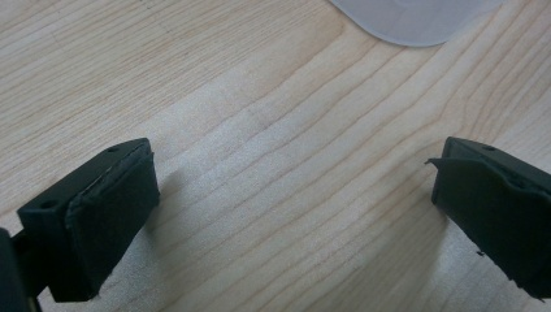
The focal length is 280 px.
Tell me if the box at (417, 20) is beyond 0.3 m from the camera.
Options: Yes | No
No
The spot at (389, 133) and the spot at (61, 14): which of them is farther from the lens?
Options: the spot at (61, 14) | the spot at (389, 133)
the spot at (61, 14)
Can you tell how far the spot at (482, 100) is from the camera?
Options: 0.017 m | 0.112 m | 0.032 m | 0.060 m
0.112 m
